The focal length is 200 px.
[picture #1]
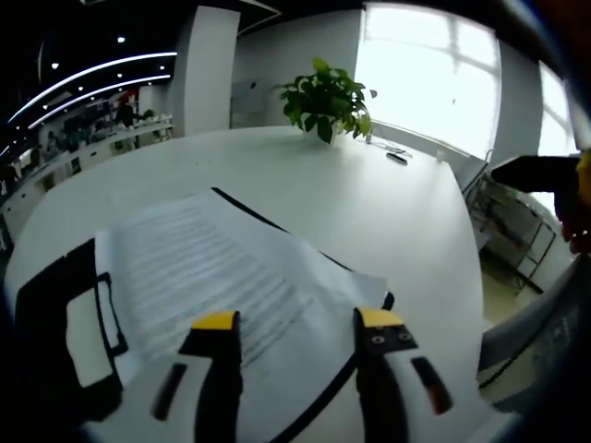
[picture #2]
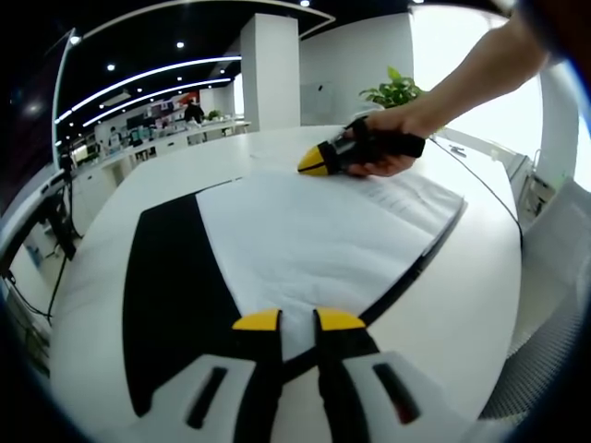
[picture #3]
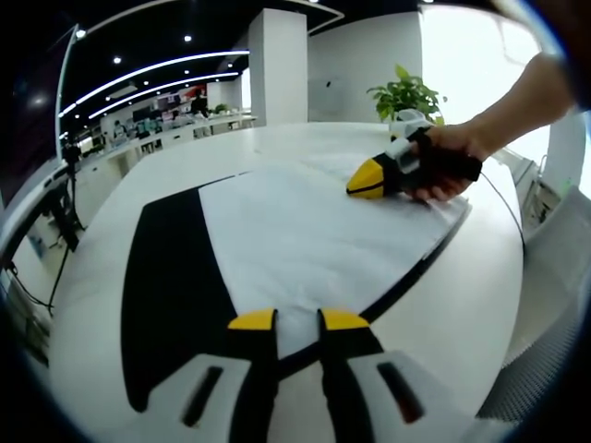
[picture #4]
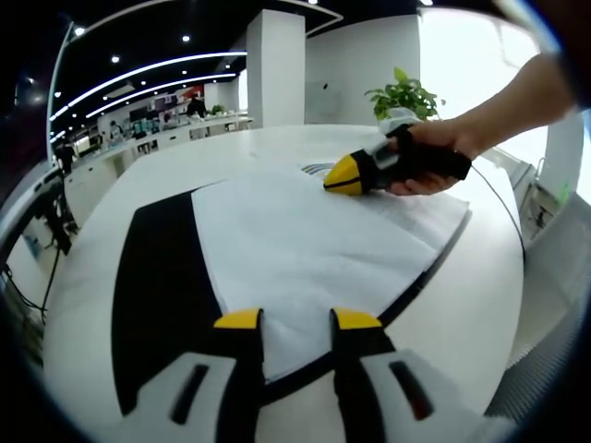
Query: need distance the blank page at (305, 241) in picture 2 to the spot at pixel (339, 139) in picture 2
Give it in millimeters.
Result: 178
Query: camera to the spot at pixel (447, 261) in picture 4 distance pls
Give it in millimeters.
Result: 156
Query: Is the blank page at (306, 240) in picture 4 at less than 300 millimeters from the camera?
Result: yes
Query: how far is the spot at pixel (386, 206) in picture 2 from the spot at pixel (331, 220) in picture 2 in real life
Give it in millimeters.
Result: 77
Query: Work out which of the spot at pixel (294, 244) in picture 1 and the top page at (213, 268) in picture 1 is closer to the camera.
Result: top page at (213, 268) in picture 1
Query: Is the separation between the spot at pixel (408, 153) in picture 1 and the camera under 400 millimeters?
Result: no
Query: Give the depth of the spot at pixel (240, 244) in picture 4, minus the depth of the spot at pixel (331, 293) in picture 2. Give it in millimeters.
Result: 50
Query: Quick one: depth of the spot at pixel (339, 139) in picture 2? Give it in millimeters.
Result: 273
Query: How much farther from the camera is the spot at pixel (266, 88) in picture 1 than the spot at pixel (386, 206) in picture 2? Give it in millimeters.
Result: 2333
